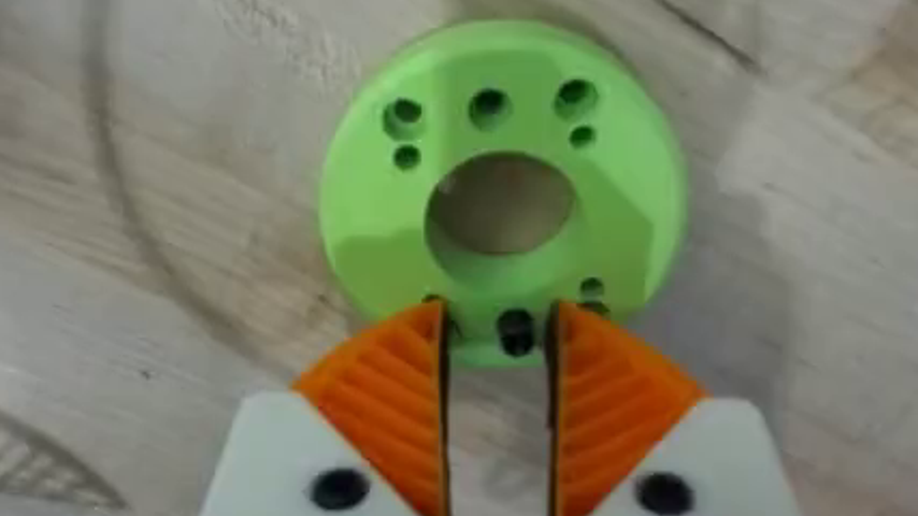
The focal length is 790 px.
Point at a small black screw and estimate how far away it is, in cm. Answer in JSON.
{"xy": [340, 484], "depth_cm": 14.1}
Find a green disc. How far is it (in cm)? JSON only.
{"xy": [504, 87], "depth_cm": 17.0}
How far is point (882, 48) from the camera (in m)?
0.186
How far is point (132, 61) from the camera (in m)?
0.188
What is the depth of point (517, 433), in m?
0.247
